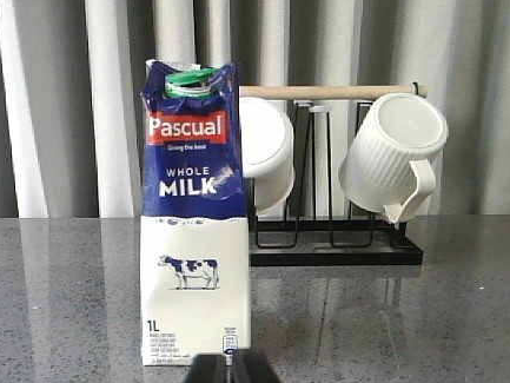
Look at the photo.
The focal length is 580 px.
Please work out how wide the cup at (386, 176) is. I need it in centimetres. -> 8.2 cm.
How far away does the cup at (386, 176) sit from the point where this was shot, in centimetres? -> 55.0 cm.
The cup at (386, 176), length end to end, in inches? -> 4.7 in.
